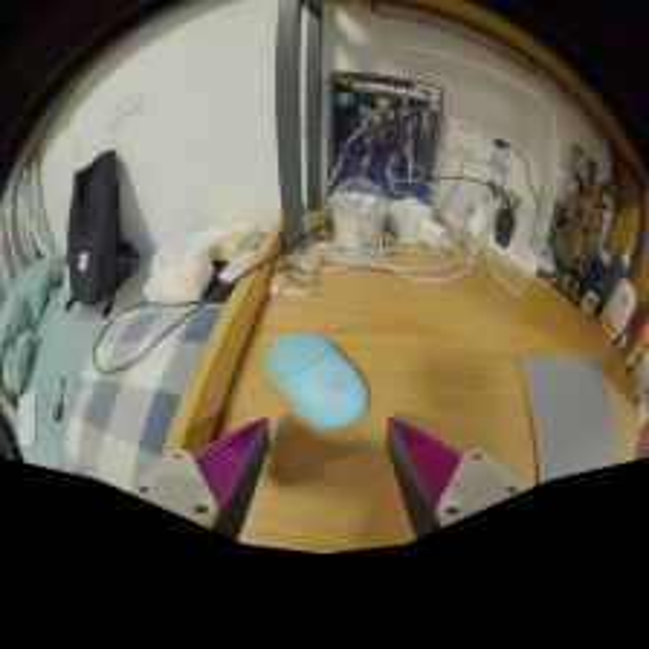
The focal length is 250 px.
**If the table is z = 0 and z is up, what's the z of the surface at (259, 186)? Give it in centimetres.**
4.7 centimeters.

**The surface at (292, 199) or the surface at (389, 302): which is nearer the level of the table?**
The surface at (389, 302).

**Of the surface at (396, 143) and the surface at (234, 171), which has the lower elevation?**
The surface at (234, 171).

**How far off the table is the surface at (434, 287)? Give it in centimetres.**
0.0 centimeters.

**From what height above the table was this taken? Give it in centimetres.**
22.1 centimeters.

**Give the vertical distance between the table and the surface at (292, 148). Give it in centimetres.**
17.2 centimeters.

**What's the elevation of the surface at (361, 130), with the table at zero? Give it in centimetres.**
18.7 centimeters.

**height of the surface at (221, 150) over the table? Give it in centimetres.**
15.1 centimeters.

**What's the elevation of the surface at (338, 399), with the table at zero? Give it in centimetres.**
2.8 centimeters.

